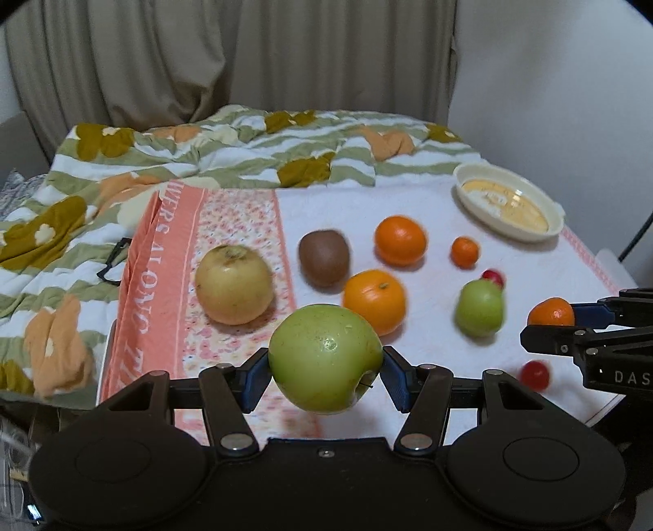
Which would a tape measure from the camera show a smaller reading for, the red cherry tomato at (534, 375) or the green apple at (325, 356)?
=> the green apple
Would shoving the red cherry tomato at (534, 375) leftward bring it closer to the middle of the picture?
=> yes
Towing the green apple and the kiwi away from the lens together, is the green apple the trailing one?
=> yes
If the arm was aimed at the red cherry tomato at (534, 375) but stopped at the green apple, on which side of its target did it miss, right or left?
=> left
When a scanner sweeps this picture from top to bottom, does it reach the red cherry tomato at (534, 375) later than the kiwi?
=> yes
